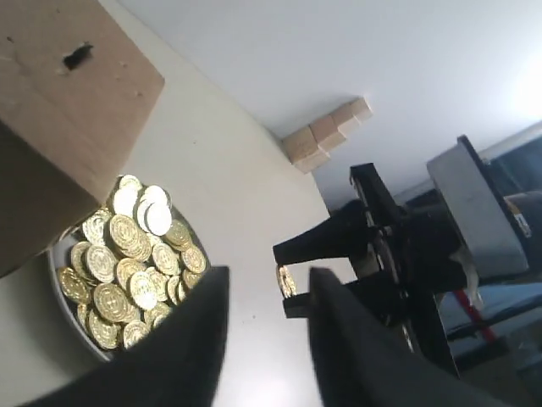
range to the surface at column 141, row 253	0.379 meters
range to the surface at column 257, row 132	0.887 meters
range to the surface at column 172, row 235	0.427 meters
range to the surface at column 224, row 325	0.107 meters
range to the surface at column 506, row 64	1.006 meters
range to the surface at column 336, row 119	1.002 meters
